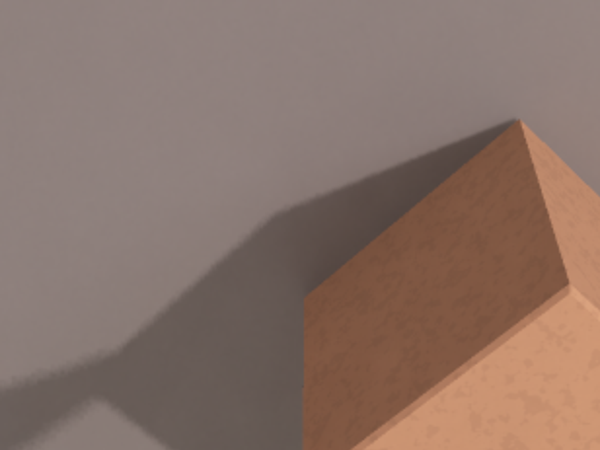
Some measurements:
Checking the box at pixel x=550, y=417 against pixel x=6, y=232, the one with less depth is the box at pixel x=550, y=417.
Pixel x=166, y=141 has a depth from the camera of 23.0 centimetres.
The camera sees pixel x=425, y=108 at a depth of 22.7 centimetres.
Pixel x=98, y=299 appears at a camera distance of 24.7 centimetres.
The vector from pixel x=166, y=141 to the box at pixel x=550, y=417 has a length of 8.1 centimetres.
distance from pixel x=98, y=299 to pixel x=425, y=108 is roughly 7.0 centimetres
